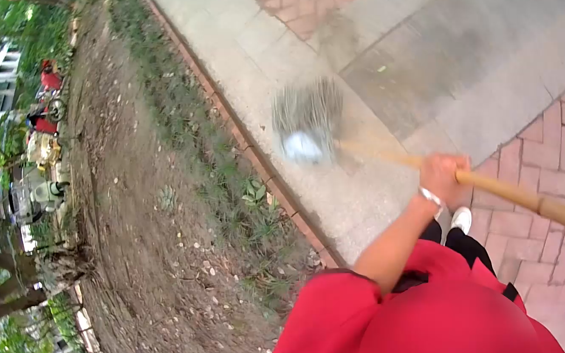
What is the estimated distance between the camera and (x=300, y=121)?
3.654 ft

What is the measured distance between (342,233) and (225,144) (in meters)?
0.84

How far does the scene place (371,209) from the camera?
47.49 inches

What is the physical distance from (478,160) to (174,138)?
1.82m

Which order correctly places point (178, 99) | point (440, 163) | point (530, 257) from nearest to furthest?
point (440, 163)
point (530, 257)
point (178, 99)

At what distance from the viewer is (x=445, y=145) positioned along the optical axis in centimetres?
100.6

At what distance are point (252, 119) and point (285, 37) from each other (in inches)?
20.55

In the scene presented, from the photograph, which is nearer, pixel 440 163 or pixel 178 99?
pixel 440 163

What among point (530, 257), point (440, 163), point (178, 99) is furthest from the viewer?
point (178, 99)

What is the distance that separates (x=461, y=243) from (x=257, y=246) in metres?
1.05

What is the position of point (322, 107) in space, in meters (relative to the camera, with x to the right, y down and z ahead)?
(0.160, -0.286, 1.054)

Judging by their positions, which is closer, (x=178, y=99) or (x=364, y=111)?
(x=364, y=111)

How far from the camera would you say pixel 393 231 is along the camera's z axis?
1.297 feet

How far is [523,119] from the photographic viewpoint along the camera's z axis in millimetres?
803

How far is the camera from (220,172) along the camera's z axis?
1.53 meters

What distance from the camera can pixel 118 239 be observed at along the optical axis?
209.8 centimetres

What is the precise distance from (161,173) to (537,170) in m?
2.33

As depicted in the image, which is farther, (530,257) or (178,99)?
(178,99)

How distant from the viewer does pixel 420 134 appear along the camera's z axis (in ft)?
3.49

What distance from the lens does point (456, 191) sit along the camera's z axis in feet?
1.20

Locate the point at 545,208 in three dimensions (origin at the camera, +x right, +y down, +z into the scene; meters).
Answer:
(0.304, 0.031, 0.188)

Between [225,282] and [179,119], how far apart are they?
1.14 m

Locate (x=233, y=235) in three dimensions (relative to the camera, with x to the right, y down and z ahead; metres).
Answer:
(-0.290, 0.340, 1.495)
